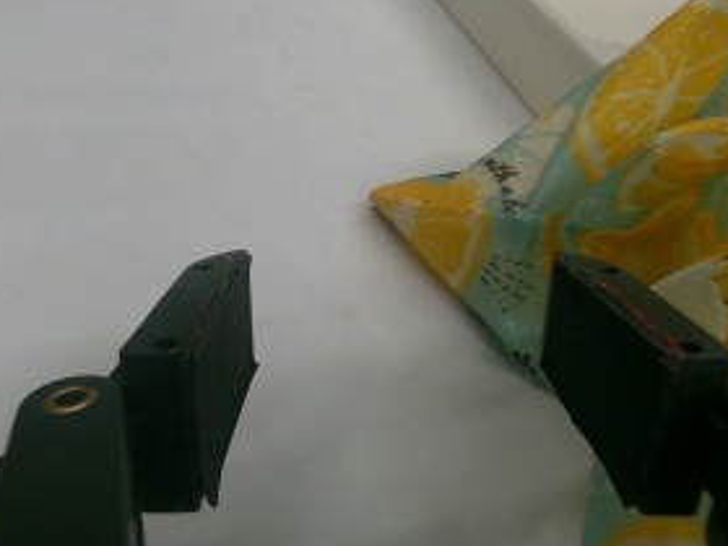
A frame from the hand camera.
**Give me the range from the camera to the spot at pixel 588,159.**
approximately 139 mm

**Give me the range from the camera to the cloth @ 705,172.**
approximately 121 mm

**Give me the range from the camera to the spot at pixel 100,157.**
approximately 169 mm

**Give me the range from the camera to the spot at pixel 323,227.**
approximately 171 mm

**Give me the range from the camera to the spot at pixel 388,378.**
approximately 143 mm

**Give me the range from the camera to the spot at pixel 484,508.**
approximately 127 mm

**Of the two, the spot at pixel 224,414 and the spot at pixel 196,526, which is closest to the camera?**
the spot at pixel 224,414

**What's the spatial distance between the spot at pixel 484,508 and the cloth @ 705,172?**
approximately 87 mm

